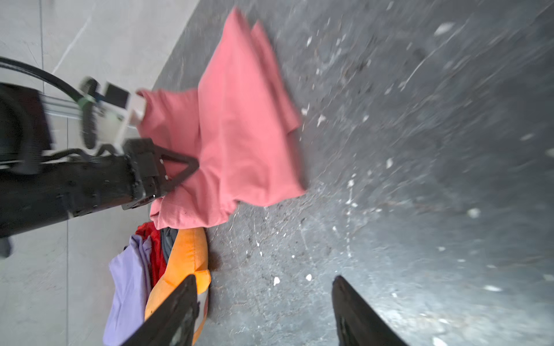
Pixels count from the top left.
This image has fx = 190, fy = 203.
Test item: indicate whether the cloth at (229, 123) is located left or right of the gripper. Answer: Left
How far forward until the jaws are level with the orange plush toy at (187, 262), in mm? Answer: 166 millimetres
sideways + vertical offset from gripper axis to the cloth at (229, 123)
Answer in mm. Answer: 45 millimetres left and 25 millimetres up
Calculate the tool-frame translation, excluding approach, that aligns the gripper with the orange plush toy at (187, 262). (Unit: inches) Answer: 4.9 inches left and 7.1 inches down
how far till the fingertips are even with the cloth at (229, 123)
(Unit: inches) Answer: 8.2 inches
